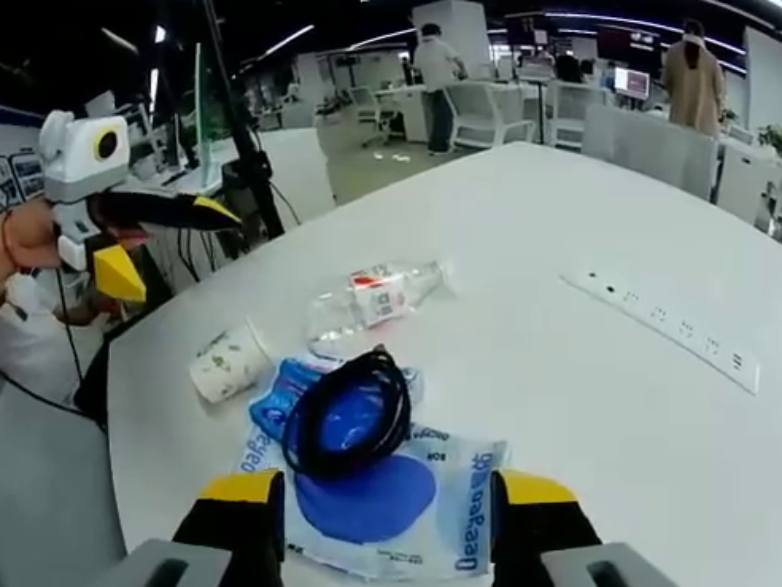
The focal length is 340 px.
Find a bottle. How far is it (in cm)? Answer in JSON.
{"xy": [374, 295], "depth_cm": 33.3}
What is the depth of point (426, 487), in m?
0.216
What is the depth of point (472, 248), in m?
0.447
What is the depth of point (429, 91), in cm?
284.1
